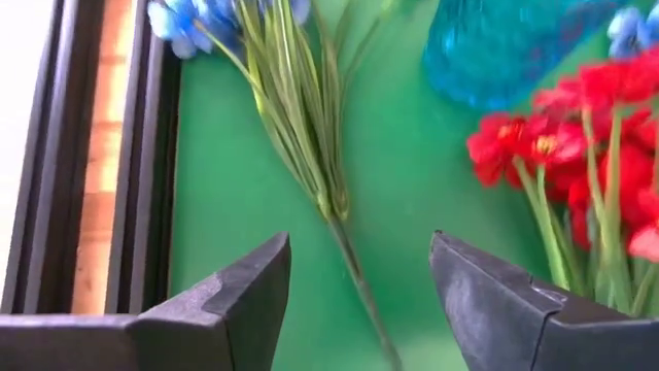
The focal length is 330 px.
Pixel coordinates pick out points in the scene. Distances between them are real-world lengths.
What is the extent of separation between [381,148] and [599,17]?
0.10 metres

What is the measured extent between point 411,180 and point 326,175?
0.05 m

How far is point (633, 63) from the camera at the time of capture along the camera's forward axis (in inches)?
4.60

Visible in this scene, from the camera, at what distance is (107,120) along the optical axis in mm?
199

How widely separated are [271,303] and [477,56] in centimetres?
13.2

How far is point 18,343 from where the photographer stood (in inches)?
1.38

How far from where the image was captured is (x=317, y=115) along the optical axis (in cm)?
17.2

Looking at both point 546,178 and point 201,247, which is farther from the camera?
point 201,247

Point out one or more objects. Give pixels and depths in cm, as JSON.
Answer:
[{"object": "blue flower", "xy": [304, 134], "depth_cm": 16.9}, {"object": "blue vase", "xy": [506, 46], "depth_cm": 13.1}]

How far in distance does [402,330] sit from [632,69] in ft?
0.47

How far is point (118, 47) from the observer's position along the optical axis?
8.08 inches

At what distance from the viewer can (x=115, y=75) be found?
0.20 metres

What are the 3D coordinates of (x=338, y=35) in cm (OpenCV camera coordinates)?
(0.3, -9.0, 19.5)

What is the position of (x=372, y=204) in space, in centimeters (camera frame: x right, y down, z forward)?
(2.1, 0.8, 17.8)

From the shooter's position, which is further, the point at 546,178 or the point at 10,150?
the point at 10,150

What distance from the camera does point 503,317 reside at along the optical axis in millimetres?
69

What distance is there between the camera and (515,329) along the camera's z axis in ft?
0.21

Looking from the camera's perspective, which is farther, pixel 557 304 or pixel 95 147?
pixel 95 147
